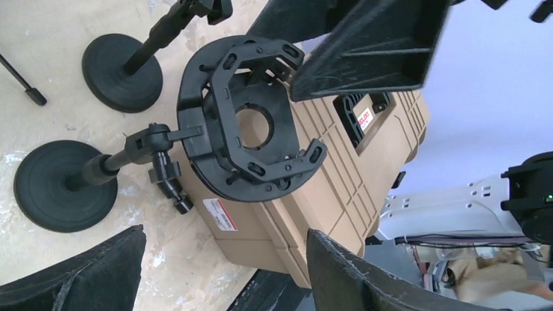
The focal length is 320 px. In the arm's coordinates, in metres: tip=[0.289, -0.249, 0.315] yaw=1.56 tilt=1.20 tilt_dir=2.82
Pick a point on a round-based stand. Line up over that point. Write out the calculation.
Round-based stand: pixel (129, 92)
Where the gripper would land: (71, 249)
Error right in the image ≈ 0.040 m
Error up in the image ≈ 0.207 m
Image right, in the arm's axes = (cos(yaw), sin(yaw)) = (cos(1.56), sin(1.56)) = (0.011, 1.000)
Image up, in the arm's axes = (-sin(yaw), cos(yaw)) = (-1.000, 0.011)
Move = error right × image right + error up × image up = 0.040 × (0.011, 1.000) + 0.207 × (-1.000, 0.011) = (-0.207, 0.042) m
New position = tip + move = (0.289, -0.249) + (-0.207, 0.042) = (0.082, -0.207) m
Distance to move = √((-0.207)² + 0.042²) = 0.211 m
Lined up to begin with (within 0.02 m)? 0.211 ≥ 0.02, so no
